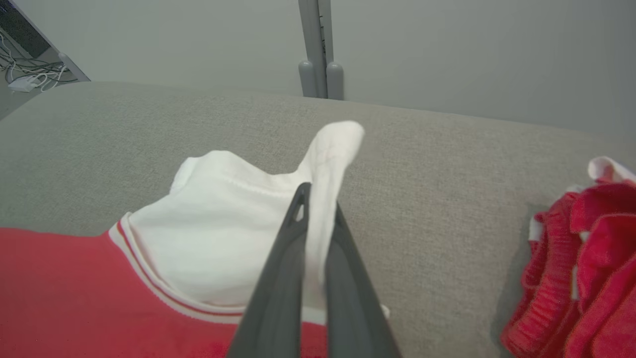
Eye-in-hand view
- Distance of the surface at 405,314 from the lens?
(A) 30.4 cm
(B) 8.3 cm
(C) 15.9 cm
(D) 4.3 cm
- C
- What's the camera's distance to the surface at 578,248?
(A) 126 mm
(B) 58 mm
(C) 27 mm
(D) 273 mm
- A
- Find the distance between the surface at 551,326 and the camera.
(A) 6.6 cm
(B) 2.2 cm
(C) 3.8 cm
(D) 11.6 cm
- D
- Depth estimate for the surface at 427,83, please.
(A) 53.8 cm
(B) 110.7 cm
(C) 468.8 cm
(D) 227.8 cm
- A
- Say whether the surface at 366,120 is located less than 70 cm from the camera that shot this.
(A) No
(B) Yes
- B
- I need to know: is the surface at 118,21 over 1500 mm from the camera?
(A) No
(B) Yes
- A
